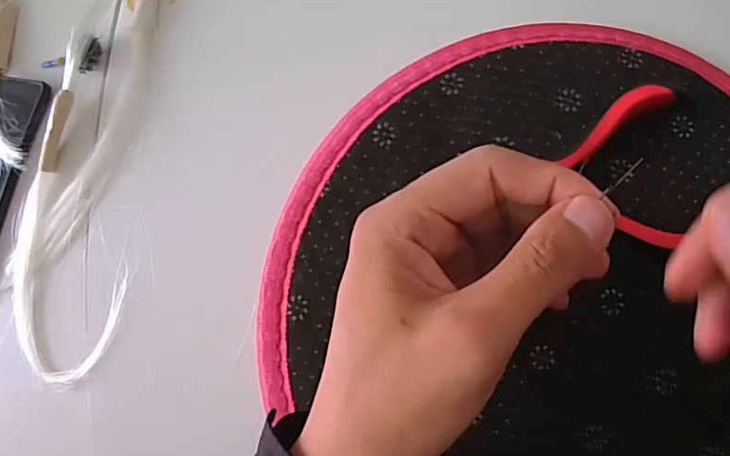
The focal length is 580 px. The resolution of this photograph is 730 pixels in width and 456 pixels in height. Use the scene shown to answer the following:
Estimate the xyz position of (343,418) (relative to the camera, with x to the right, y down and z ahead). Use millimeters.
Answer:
(-7, 57, 166)

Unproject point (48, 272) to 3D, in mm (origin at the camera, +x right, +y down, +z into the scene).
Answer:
(-207, 21, 332)

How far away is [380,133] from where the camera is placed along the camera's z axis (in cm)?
27.8

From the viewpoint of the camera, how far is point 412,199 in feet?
0.600

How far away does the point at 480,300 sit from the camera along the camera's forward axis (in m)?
0.160

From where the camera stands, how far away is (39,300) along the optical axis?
33.1 cm

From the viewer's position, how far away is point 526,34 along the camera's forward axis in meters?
0.274

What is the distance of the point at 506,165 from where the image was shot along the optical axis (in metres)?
0.181

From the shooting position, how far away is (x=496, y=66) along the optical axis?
0.891 feet

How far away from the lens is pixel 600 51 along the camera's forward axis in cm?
26.1

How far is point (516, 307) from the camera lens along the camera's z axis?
0.516 feet
